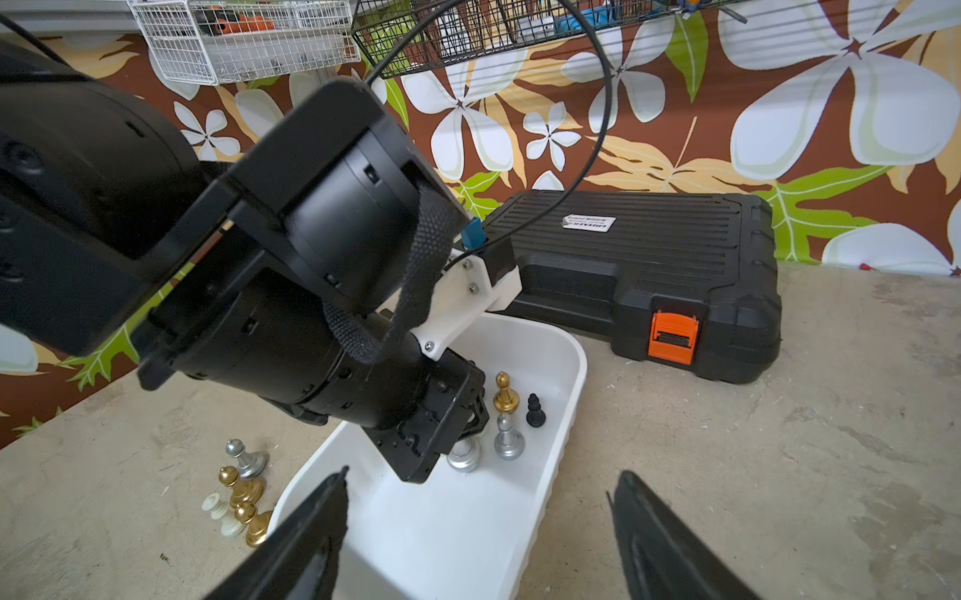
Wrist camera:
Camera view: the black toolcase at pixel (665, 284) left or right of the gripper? right
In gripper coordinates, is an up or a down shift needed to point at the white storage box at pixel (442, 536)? down
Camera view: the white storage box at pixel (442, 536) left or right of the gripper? left
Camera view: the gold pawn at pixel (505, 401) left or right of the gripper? right
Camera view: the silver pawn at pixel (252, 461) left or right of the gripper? left
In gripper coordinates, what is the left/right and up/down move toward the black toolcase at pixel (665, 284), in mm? 174 millimetres to the right, 42 millimetres down
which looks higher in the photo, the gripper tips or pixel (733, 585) the gripper tips
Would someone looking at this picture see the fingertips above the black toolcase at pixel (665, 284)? no
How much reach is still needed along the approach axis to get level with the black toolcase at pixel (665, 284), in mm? ~228 millimetres
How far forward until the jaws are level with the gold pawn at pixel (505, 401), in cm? ~18.4 centimetres
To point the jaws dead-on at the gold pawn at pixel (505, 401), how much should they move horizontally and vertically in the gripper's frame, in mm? 24 millimetres to the right, 137 millimetres down
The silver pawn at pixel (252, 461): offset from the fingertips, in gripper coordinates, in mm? 217 millimetres to the left, 185 millimetres down, 159 millimetres forward
